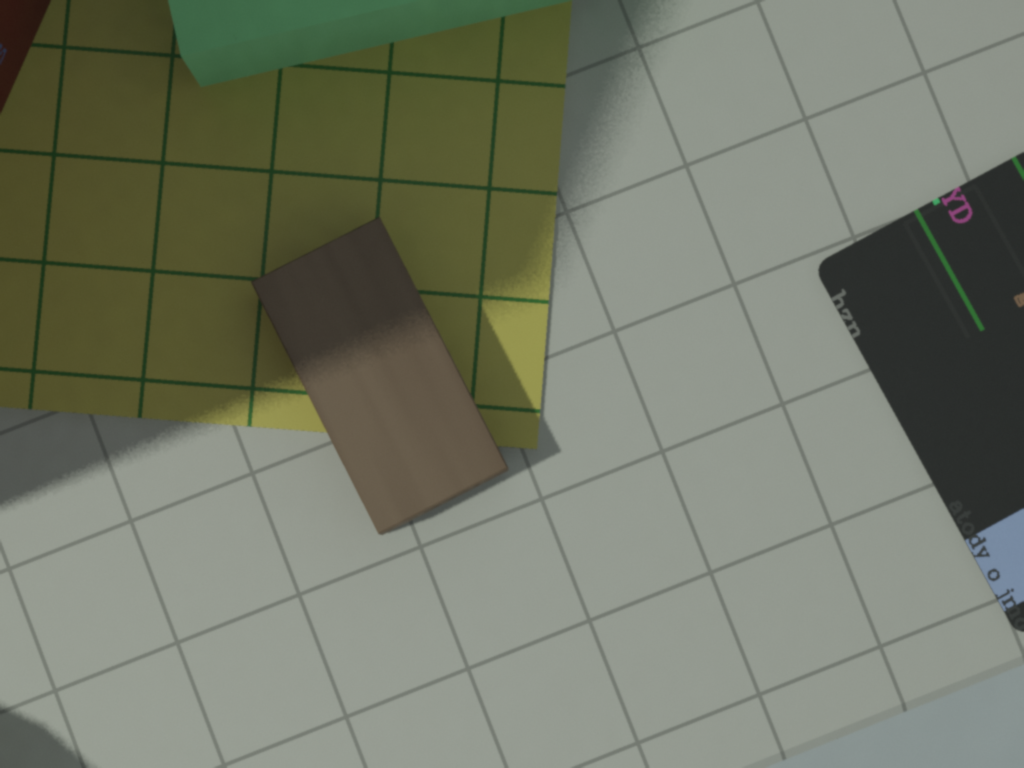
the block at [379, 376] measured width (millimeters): 29
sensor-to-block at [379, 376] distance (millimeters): 466
